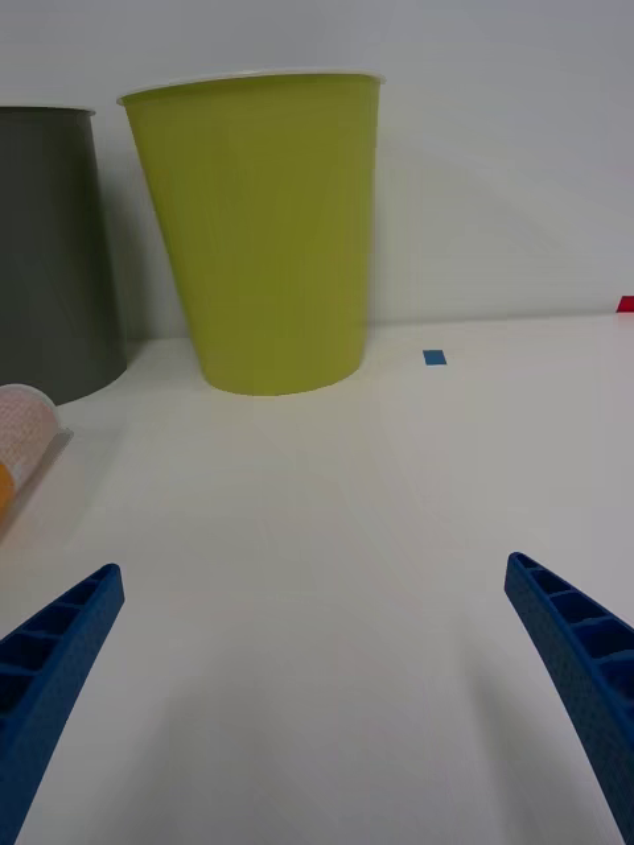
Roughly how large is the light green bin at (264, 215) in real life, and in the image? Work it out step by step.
True size ≈ 22.7 cm
Edge pixels: (248, 76), (289, 392)
Size in the image = √((289 − 248)² + (392 − 76)²) = 319 px
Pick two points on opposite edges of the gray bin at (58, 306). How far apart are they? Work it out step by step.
True size ≈ 23.0 cm
Edge pixels: (62, 108), (62, 402)
Size in the image = 402 − 108 = 294 px
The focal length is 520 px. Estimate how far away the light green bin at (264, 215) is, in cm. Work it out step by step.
Depth = focal length × true size / size in the image = 520 × 22.7 / 319 = 37.0 cm
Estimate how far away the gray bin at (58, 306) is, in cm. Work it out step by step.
Depth = focal length × true size / size in the image = 520 × 23.0 / 294 = 40.7 cm
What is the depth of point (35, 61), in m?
0.469
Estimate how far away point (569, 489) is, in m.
0.304
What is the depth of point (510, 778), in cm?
17.1
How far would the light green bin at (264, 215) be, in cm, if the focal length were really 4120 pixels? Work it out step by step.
Depth = focal length × true size / size in the image = 4120 × 22.7 / 319 = 293.2 cm
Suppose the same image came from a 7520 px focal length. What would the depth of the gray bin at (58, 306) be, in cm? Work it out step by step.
Depth = focal length × true size / size in the image = 7520 × 23.0 / 294 = 588.3 cm
